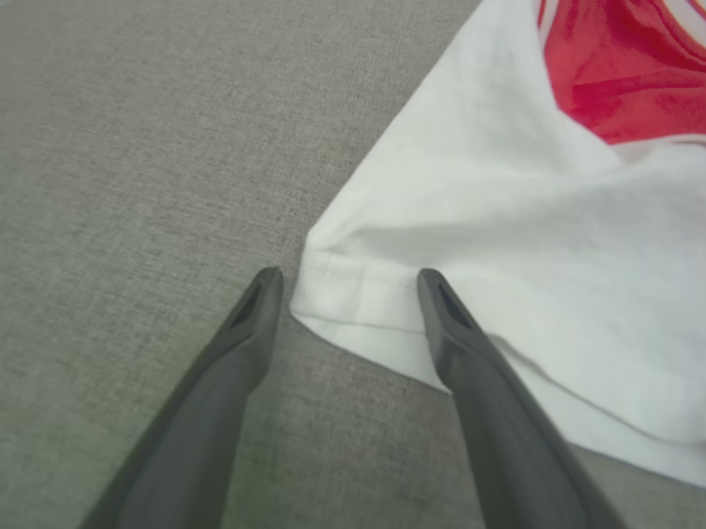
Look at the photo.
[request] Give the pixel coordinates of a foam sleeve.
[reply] There isn't a foam sleeve in this view.
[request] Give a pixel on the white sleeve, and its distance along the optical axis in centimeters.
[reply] (x=555, y=293), 10.4 centimeters
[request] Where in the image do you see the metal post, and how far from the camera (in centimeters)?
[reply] I don't see the metal post anywhere in the frame.
